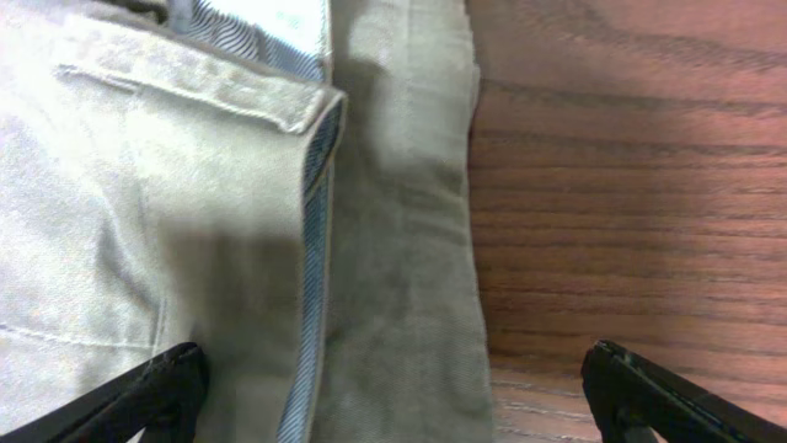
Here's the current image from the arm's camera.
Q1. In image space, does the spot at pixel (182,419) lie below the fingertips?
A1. Yes.

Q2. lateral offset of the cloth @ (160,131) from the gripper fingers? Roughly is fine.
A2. About 6cm left, I think.

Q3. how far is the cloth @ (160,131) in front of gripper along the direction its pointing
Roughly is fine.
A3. Around 3cm forward.

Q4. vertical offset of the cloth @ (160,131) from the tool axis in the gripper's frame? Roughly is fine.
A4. That's 5cm up, gripper frame.

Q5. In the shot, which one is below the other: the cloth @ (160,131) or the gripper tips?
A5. The gripper tips appear below the cloth @ (160,131) in the shot.

